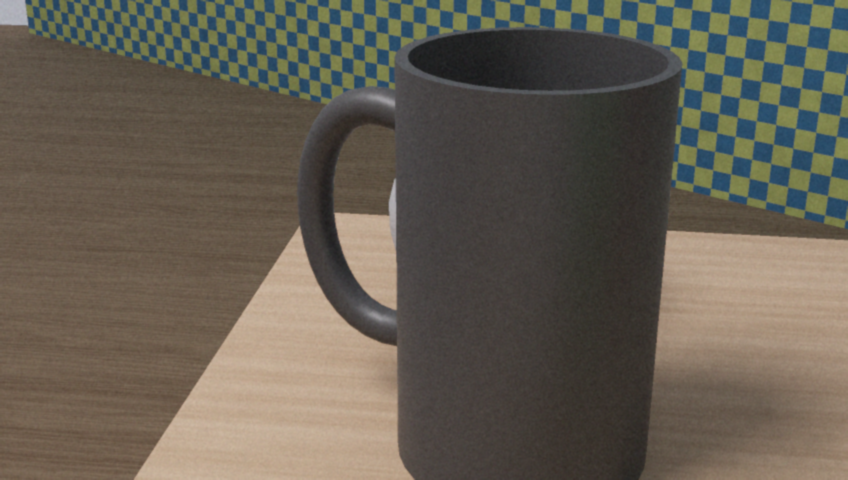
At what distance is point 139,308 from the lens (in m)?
2.378

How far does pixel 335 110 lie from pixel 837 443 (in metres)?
0.161

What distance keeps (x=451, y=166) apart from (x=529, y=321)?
39mm

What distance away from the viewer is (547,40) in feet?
0.950

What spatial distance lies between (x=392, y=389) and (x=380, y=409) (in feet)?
0.038

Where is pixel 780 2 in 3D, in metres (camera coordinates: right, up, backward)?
(0.870, 0.580, -2.738)

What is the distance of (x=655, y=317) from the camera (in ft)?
0.890

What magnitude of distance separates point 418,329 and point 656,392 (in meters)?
0.094

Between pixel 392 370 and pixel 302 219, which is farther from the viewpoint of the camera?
pixel 392 370

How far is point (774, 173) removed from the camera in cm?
288.1

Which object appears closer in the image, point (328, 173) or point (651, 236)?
point (651, 236)

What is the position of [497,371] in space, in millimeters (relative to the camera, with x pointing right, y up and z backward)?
(17, -30, -257)

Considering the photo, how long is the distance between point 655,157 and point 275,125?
134.84 inches

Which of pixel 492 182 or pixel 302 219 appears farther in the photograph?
pixel 302 219

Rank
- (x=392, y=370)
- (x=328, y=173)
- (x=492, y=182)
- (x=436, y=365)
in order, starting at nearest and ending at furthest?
(x=492, y=182)
(x=436, y=365)
(x=328, y=173)
(x=392, y=370)

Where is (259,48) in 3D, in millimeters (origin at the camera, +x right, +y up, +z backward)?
(-583, 679, -3978)

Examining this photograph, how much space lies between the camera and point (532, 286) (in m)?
0.248

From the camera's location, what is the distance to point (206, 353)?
86.40 inches

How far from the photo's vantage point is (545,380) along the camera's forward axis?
0.842ft

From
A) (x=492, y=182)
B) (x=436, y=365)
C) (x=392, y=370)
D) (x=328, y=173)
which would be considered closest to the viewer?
(x=492, y=182)

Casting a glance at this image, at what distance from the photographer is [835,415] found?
0.315 m

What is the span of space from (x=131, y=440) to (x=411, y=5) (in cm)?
195.3

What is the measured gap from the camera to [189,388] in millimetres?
2070
